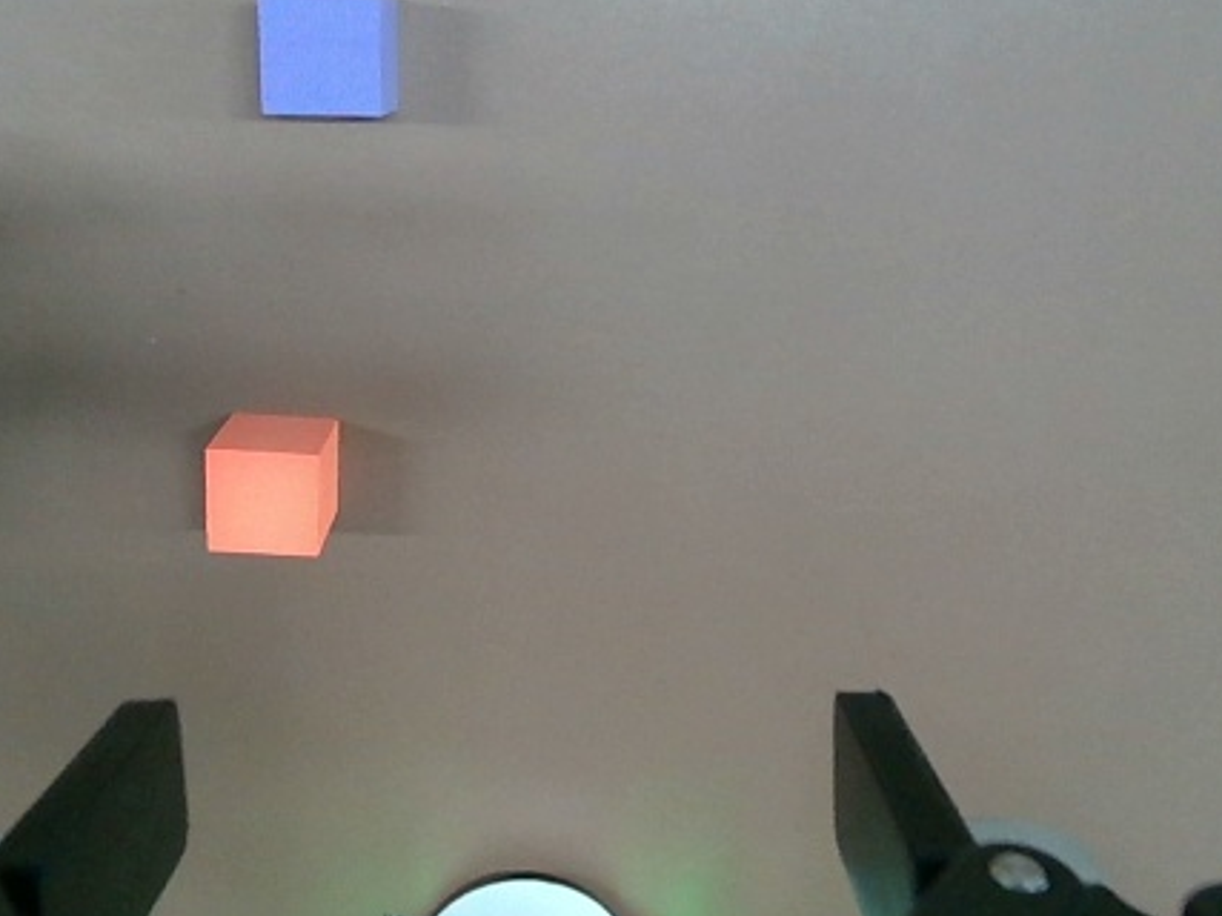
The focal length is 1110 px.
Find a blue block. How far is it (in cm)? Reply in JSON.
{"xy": [324, 41], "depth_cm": 54.5}
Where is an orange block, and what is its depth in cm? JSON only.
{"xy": [273, 465], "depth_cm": 60.3}
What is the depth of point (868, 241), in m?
0.636
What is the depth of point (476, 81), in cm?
61.0
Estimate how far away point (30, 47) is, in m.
0.600
